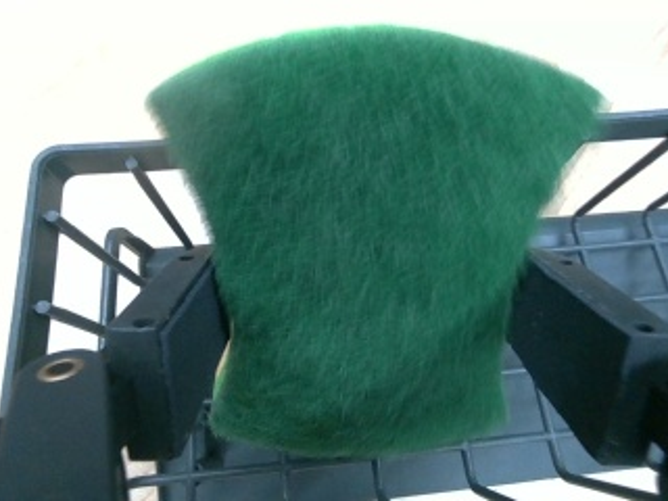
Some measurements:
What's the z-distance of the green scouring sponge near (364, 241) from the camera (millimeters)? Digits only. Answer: 73
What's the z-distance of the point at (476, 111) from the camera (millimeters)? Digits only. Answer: 66
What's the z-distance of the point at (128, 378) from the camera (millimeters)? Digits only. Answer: 64
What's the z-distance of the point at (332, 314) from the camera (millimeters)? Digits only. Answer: 78
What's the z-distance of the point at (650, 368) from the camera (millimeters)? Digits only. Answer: 64
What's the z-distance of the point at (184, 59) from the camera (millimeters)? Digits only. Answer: 236
